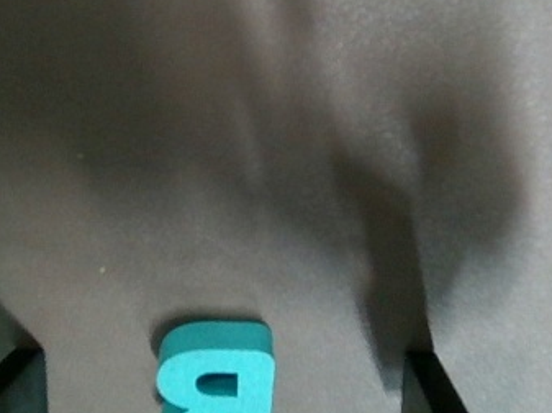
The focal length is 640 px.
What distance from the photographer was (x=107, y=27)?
0.320ft

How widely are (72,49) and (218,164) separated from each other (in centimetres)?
3.2

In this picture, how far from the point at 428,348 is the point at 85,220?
8.0 cm

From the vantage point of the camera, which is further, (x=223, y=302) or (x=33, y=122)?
(x=223, y=302)

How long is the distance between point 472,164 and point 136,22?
0.064 m

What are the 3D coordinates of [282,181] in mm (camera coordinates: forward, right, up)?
(116, 1, 5)

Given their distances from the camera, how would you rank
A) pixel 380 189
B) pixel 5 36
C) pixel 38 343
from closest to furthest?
pixel 5 36, pixel 380 189, pixel 38 343

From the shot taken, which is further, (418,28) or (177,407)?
(177,407)

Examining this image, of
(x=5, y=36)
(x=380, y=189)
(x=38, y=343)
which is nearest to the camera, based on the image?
(x=5, y=36)

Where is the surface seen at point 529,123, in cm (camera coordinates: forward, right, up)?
(11.0, 4.4, 1.5)

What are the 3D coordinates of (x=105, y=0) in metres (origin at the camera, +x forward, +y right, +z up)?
(0.095, -0.026, 0.032)

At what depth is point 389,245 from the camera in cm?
12.7

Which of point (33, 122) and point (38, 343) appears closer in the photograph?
point (33, 122)

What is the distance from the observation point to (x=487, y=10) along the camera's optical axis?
3.83 inches

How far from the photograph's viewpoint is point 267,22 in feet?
0.320

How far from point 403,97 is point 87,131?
0.179ft

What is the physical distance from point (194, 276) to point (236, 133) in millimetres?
35

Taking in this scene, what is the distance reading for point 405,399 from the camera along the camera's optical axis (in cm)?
15.3

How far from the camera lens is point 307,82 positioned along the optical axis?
104 mm

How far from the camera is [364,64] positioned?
0.336ft

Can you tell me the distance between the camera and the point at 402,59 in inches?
4.02

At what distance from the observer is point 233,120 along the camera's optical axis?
0.108m

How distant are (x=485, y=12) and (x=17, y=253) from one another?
9.7 cm
